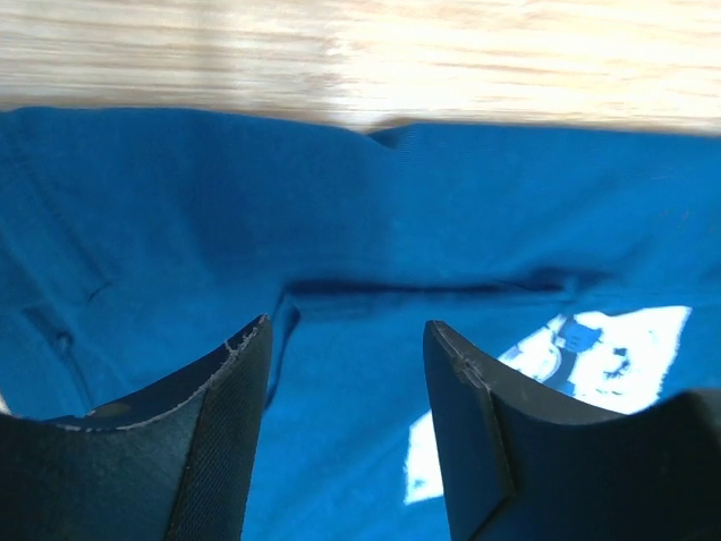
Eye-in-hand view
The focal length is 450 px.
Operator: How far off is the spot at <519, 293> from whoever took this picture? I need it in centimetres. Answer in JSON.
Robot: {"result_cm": 20.6}
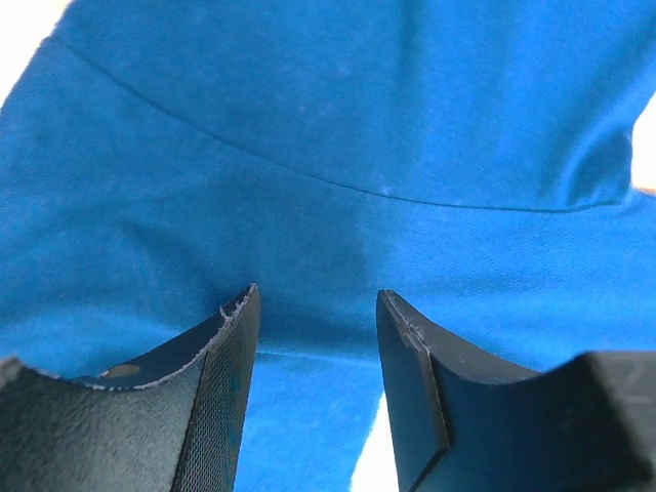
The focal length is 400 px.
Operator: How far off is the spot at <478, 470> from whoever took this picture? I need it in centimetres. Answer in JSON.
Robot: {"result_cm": 6.2}
